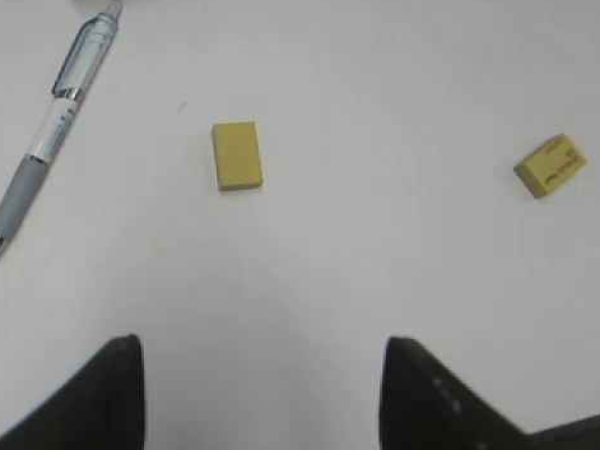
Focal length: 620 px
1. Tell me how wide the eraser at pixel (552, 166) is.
Roughly 22 millimeters.
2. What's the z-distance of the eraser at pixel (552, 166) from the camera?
Roughly 334 millimeters.
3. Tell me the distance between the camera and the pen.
Roughly 310 millimeters.
